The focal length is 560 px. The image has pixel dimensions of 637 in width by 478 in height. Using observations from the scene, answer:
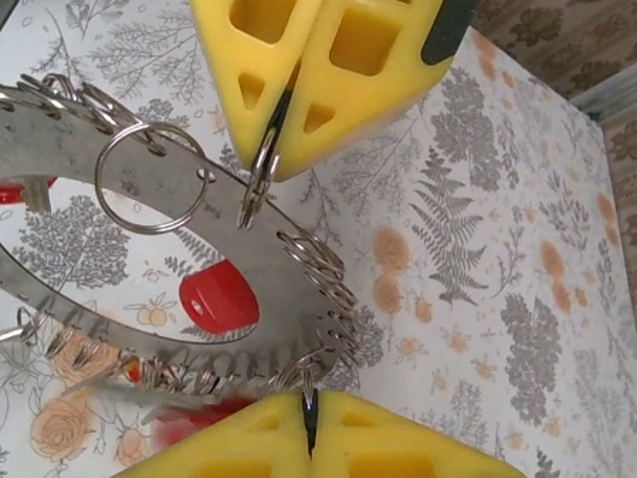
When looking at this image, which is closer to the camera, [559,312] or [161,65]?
[161,65]

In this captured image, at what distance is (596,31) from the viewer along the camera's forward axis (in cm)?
75.9

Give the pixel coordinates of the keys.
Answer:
[220,297]

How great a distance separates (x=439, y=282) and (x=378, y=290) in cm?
7.3

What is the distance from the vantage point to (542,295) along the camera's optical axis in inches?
22.57

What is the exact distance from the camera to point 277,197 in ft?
1.351

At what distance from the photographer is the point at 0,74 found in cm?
31.8

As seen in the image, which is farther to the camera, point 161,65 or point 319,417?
point 161,65

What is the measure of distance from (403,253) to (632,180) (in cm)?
49.5

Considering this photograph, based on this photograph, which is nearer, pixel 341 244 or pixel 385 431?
pixel 385 431

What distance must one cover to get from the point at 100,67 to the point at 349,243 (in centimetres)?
22.2

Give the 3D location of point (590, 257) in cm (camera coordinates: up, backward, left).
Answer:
(-2.1, -65.8, -31.9)

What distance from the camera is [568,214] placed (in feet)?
2.167

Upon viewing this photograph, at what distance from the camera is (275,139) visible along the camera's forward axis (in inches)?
4.02

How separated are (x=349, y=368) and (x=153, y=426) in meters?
0.147

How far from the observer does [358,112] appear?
10.0 centimetres

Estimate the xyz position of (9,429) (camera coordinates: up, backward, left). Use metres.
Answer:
(-0.092, -0.267, 0.150)

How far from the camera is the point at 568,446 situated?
517 mm
